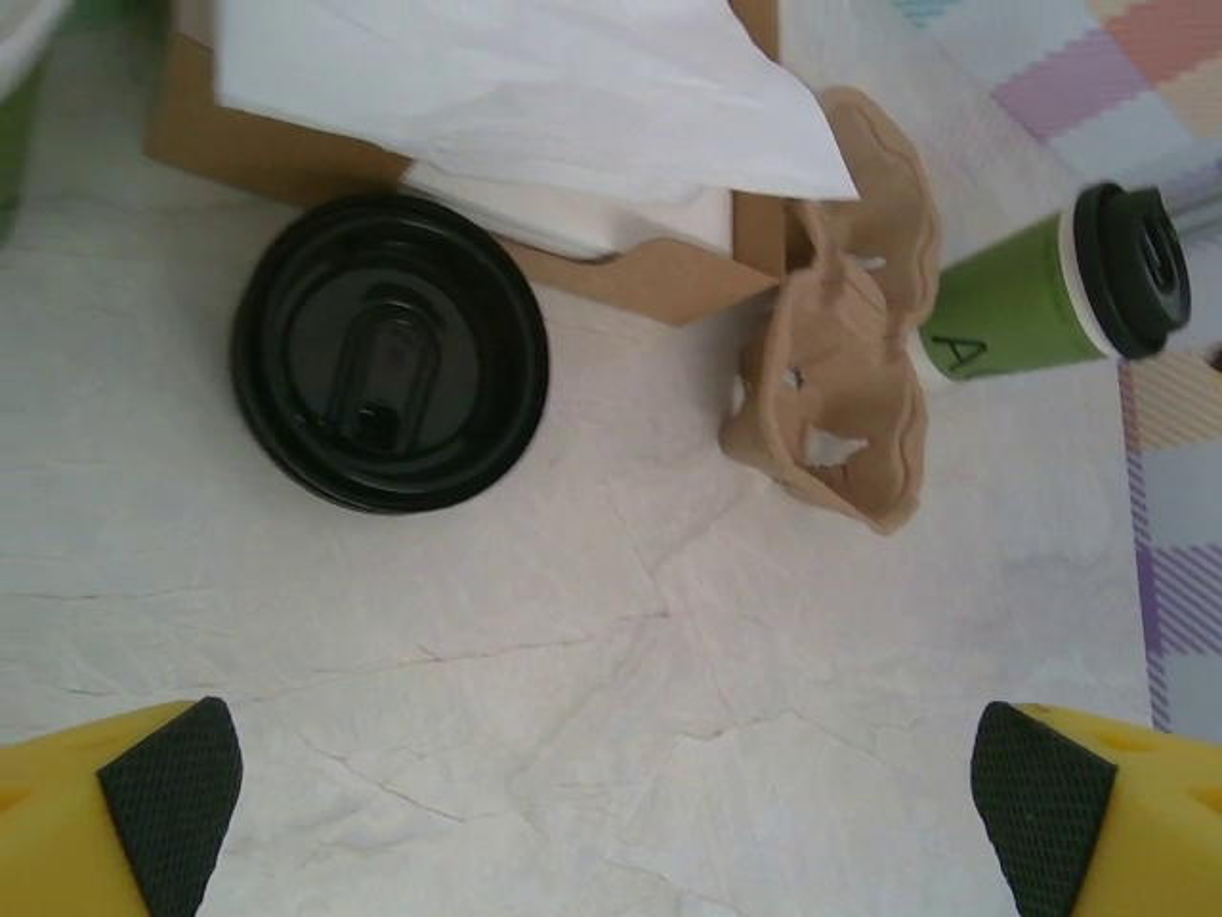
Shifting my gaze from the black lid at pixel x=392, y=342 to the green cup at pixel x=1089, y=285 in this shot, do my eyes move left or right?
right
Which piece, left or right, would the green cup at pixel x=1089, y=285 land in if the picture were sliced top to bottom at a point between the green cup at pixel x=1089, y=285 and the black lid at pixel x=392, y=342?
right
